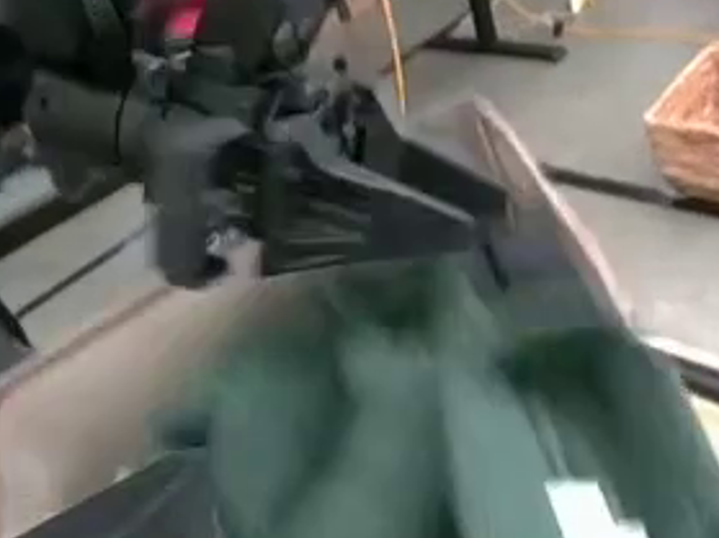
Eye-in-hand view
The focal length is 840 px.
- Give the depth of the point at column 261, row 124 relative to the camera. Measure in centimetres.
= 29.9
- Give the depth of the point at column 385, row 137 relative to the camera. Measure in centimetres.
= 38.1
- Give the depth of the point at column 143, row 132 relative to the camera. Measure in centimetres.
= 35.1
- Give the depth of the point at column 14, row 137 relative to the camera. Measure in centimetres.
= 39.2
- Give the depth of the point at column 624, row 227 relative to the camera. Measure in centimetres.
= 234.7
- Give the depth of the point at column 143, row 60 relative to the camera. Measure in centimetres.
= 34.6
